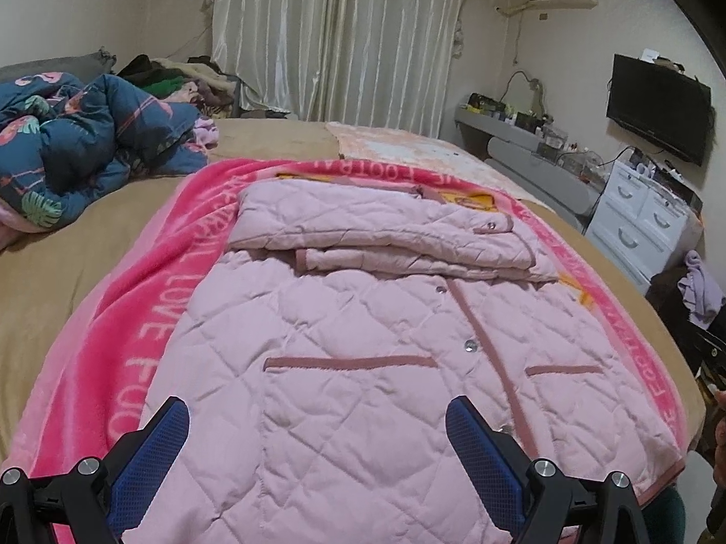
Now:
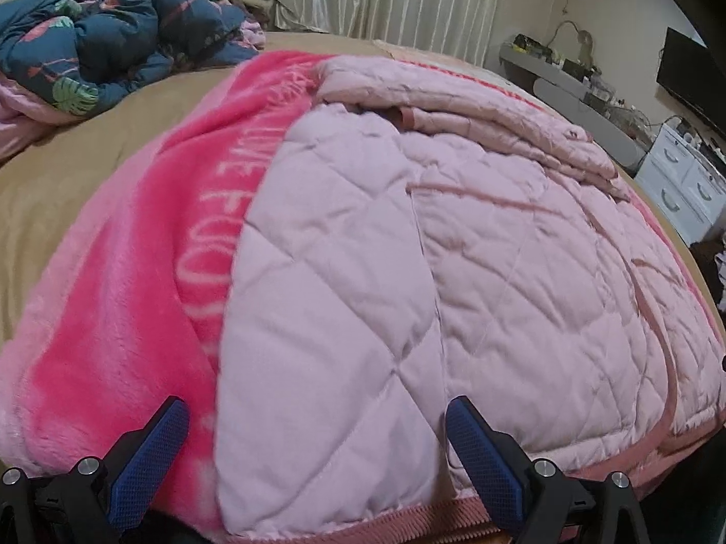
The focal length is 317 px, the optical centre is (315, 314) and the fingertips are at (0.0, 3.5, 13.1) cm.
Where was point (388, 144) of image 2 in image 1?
[268, 307]
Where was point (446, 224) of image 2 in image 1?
[280, 405]
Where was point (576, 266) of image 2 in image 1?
[409, 420]
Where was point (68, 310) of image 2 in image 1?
[42, 447]
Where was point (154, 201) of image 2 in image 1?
[92, 369]
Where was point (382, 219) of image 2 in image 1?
[232, 404]
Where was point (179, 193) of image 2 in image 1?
[110, 359]
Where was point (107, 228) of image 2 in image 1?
[63, 384]
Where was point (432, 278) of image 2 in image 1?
[261, 450]
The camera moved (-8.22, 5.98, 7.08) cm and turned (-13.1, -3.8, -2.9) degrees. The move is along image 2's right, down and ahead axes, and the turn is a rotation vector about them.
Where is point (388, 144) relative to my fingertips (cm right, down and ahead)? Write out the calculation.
In image 1: (268, 307)
Lens distortion: too large to triangulate
Depth ≈ 22.7 cm
Right of the camera ≈ 6.0 cm
Down from the camera ≈ -13.9 cm
From the fingertips = (right, down, depth) − fingertips = (6.0, -13.9, 22.7) − (0.0, 3.5, 13.1) = (6.0, -17.4, 9.6) cm
Between the fingers? no
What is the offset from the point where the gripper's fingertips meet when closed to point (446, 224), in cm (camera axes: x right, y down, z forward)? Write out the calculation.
In image 1: (280, 405)
Lens distortion: too large to triangulate
Depth ≈ 15.7 cm
Right of the camera ≈ 7.1 cm
Down from the camera ≈ -4.9 cm
From the fingertips = (right, down, depth) − fingertips = (7.1, -4.9, 15.7) − (0.0, 3.5, 13.1) = (7.1, -8.4, 2.6) cm
Between the fingers? no
